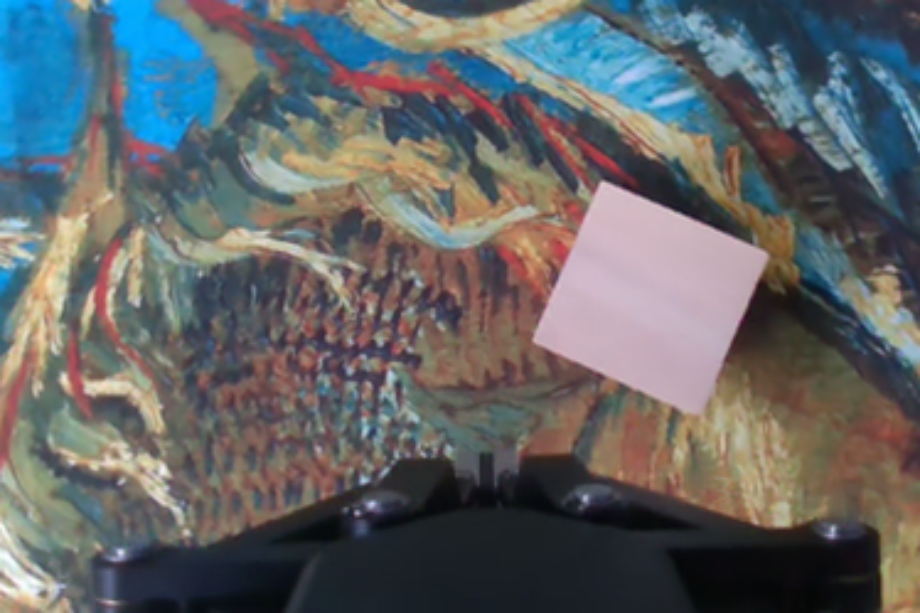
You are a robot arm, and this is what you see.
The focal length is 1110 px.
How wide should I open the fingers to get around the block in cm? Return JSON.

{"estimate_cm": 5.8}

Depth reading at the block in cm? Return JSON.

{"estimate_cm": 35.9}

